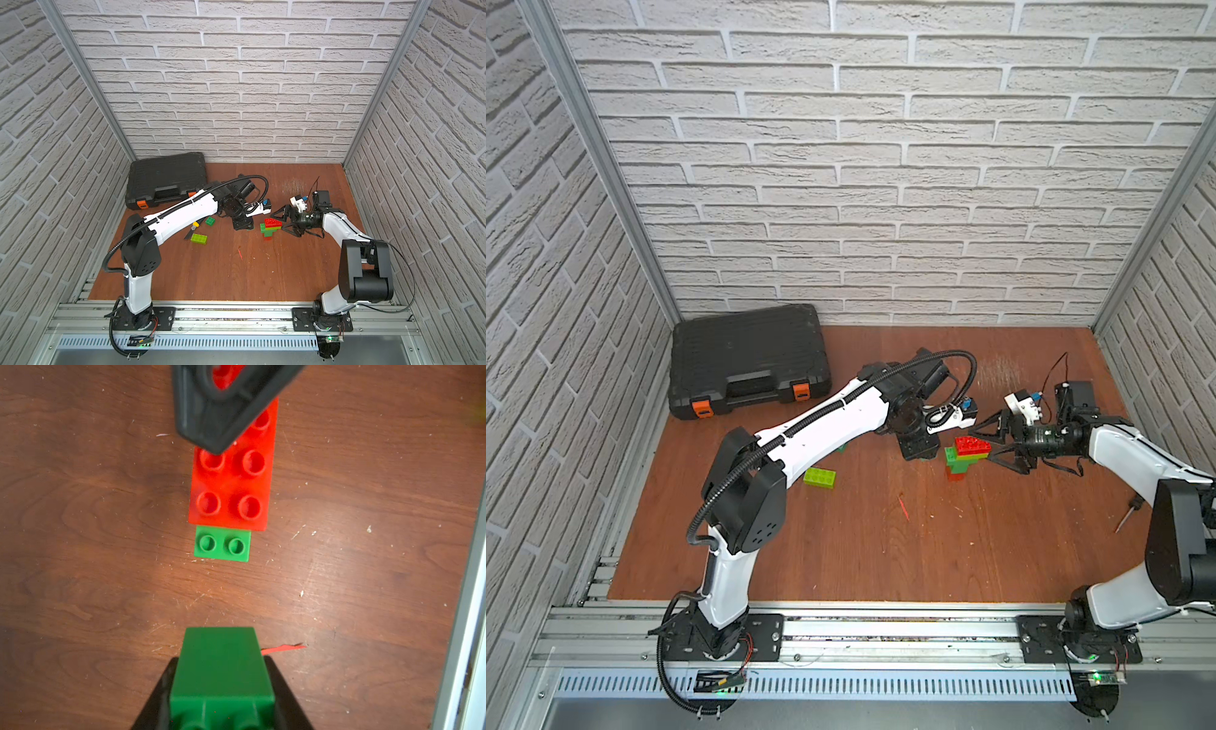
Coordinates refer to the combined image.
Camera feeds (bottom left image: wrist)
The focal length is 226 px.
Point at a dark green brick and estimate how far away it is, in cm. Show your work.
Pixel: (221, 670)
Edge pixels: (174, 678), (269, 678)
Size in pixels = 269 - 174 = 95 px
Physical size ≈ 2.9 cm
Distance from the camera = focal length * physical size / size in pixels = 226 * 2.9 / 95 = 6.9 cm
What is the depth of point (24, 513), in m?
0.224
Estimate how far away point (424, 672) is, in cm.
23.4
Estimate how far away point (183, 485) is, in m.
0.225
